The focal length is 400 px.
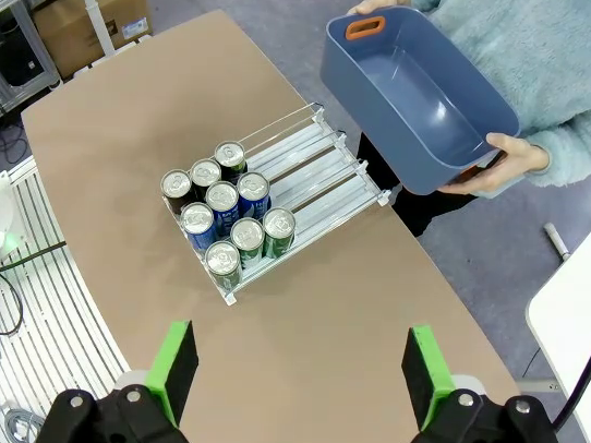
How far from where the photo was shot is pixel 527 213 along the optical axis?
1883 mm

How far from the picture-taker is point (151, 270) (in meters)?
0.699

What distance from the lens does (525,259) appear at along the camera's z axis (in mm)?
1798

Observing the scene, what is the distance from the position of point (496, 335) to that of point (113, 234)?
1.715 meters

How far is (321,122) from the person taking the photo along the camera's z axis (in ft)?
2.723

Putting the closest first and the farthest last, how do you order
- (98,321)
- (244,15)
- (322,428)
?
(322,428)
(98,321)
(244,15)

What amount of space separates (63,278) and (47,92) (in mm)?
1480

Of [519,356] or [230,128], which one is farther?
[519,356]

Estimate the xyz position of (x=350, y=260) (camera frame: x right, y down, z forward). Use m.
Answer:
(0.105, 0.074, 0.740)

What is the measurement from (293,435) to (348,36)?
2.207 ft

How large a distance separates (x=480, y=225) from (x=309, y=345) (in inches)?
58.30

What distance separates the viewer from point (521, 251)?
71.23 inches

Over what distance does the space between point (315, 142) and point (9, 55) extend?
6.104ft

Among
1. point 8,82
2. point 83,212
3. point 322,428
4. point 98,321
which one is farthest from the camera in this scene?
point 8,82

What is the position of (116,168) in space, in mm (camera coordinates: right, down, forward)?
(-376, -111, 760)

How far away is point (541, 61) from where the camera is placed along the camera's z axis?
47.6 cm

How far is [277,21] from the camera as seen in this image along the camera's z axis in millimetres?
2086

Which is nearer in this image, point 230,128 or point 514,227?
point 230,128

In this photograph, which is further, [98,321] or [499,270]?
[499,270]

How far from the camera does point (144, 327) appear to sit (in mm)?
662

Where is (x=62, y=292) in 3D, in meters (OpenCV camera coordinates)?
(-0.538, 0.165, 0.786)

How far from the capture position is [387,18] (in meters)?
0.569

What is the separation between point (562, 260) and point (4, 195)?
245.6 centimetres
